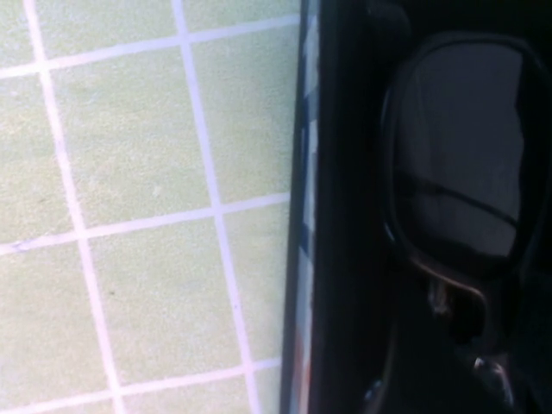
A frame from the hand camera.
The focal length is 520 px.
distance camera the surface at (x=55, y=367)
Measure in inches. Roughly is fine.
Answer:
Relative to the camera, the surface at (x=55, y=367) sits at a depth of 6 inches.
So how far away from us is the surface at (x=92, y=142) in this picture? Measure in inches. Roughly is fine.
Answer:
Seen from the camera, the surface at (x=92, y=142) lies at a depth of 6 inches.
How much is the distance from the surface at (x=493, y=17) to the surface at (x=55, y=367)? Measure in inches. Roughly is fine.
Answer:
Going straight from the surface at (x=493, y=17) to the surface at (x=55, y=367) covers 6 inches.
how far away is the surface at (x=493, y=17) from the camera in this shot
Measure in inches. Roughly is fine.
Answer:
Measured from the camera, the surface at (x=493, y=17) is 6 inches away.
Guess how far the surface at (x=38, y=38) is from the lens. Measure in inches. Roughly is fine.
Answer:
The distance between the lens and the surface at (x=38, y=38) is 6 inches.
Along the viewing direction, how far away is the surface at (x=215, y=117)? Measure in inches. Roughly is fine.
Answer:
In camera coordinates, the surface at (x=215, y=117) has a depth of 6 inches.
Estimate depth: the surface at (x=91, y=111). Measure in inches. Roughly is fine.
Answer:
Relative to the camera, the surface at (x=91, y=111) sits at a depth of 6 inches.
